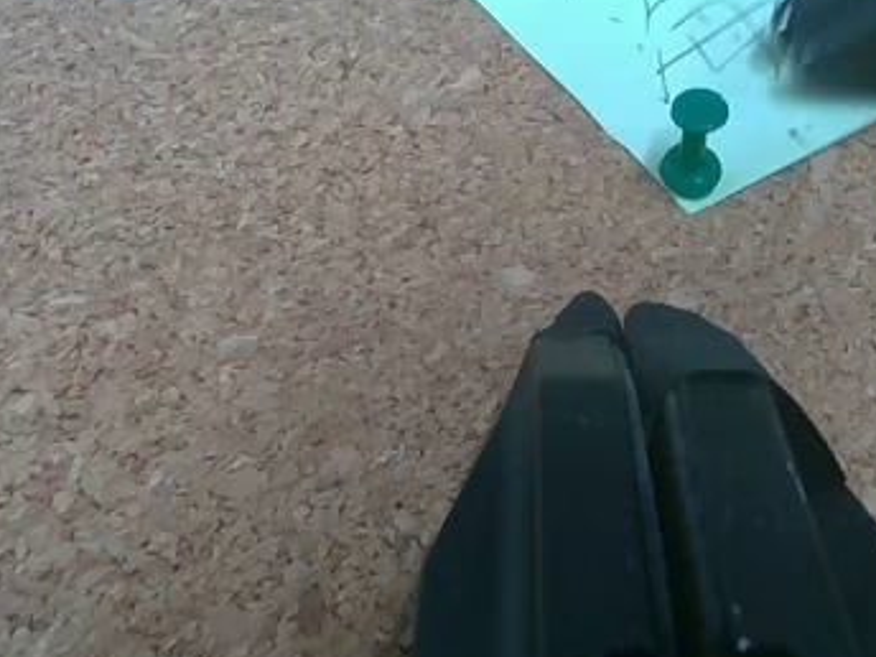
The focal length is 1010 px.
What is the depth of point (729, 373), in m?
0.084
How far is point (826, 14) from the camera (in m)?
0.133
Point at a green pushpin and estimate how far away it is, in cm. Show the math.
Position in the image: (691, 169)
Edge pixels: (686, 196), (700, 90)
Size in the image = sqrt((700 - 686)**2 + (196 - 90)**2) = 107 px
Actual size ~ 1.4 cm
Distance = focal length * actual size / size in the image = 1010 * 1.4 / 107 = 13.2 cm
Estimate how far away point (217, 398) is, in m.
0.100
